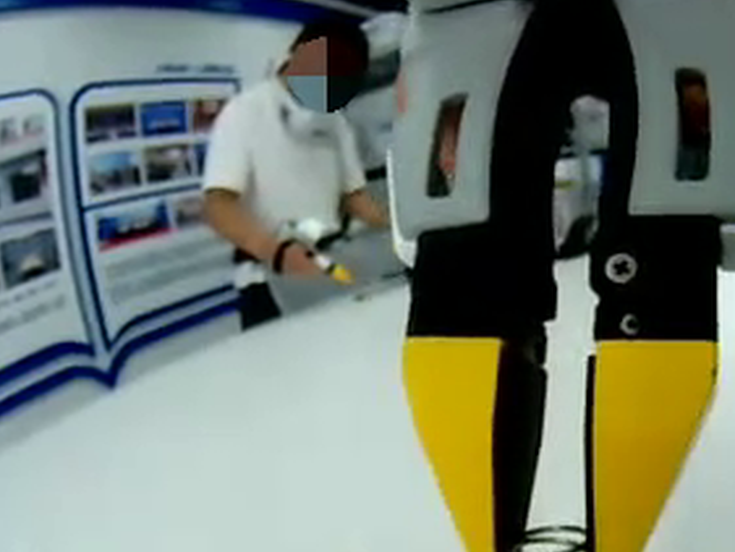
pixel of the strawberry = can't see any strawberry
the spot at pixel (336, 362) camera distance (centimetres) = 76
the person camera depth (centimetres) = 145
